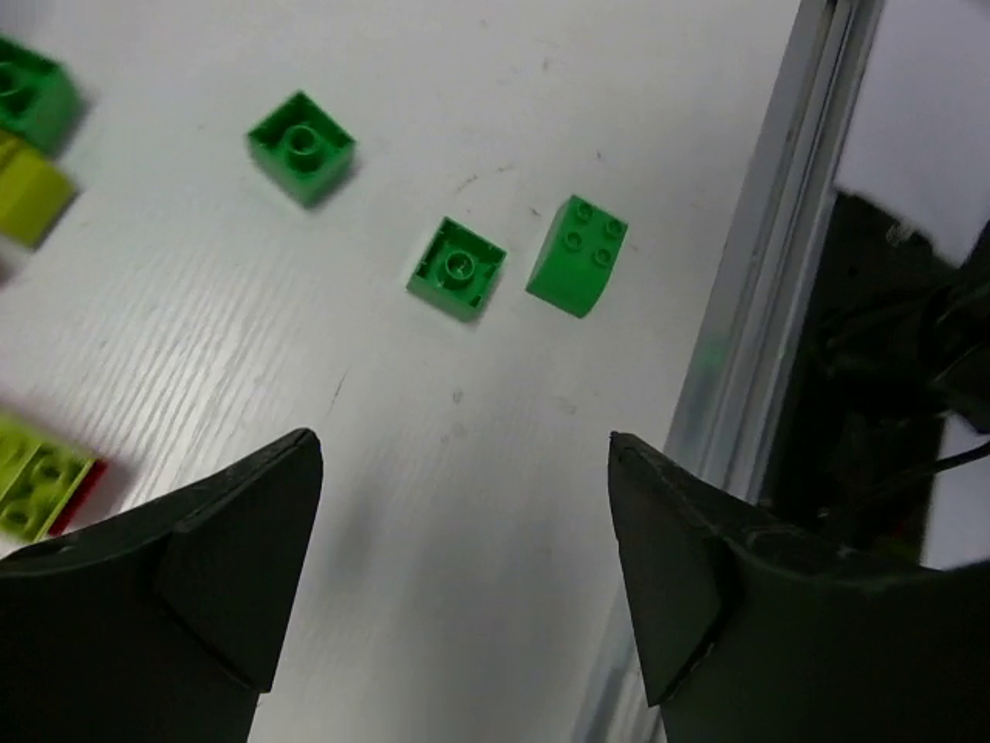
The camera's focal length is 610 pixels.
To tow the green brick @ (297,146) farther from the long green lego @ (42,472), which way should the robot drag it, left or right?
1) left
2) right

2

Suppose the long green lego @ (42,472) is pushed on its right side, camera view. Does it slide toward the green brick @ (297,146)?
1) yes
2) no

2

